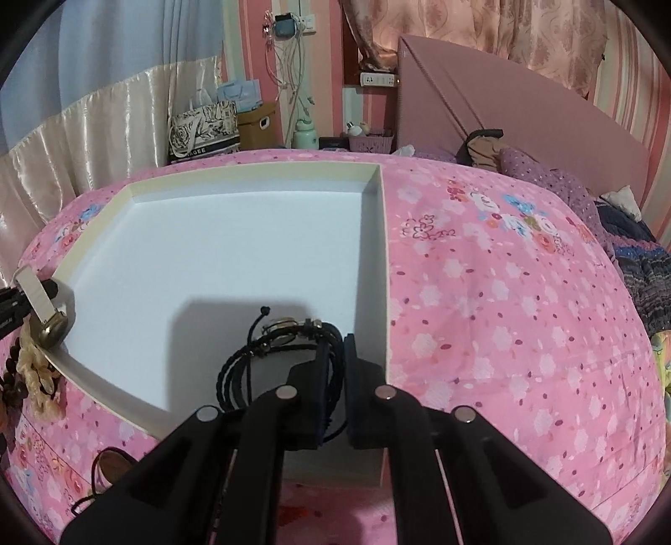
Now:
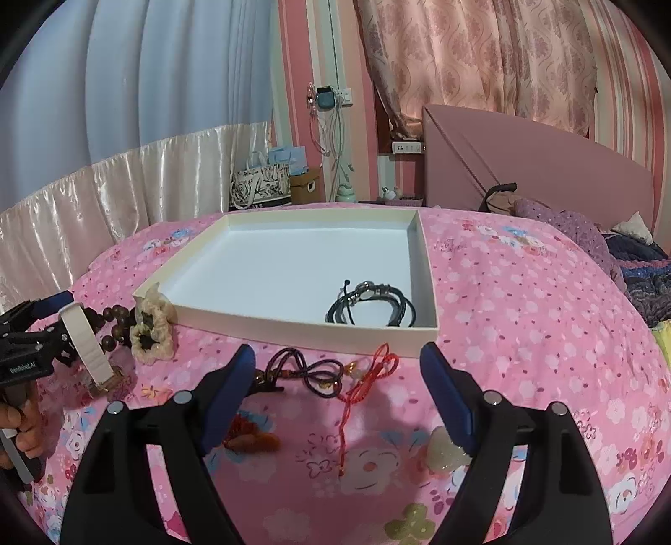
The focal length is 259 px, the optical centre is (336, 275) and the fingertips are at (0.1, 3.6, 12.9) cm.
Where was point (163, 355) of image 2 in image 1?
[53, 417]
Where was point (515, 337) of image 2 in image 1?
[514, 428]
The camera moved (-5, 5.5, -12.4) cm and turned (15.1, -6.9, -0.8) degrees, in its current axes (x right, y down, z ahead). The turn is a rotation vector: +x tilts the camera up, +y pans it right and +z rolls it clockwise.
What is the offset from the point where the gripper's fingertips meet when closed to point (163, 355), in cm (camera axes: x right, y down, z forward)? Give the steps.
Same point in image 1: (53, 417)
Lens distortion: too large to triangulate
Estimated depth ≈ 19.5 cm
Right of the camera ≈ -16.3 cm
Down from the camera ≈ 7.6 cm
From the fingertips = (right, down, depth) - fingertips = (-16.3, 7.6, 19.5) - (0.1, 3.6, 12.9) = (-16.4, 4.0, 6.6) cm
Is that point where the fingertips would close? no
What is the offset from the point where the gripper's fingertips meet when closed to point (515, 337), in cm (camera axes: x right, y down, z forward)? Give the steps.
Same point in image 1: (514, 428)
Lens distortion: too large to triangulate
Estimated depth ≈ 18.3 cm
Right of the camera ≈ 15.8 cm
Down from the camera ≈ 5.5 cm
From the fingertips = (right, down, depth) - fingertips = (15.8, 5.5, 18.3) - (0.1, 3.6, 12.9) = (15.7, 1.9, 5.4) cm
Is that point where the fingertips would close? no
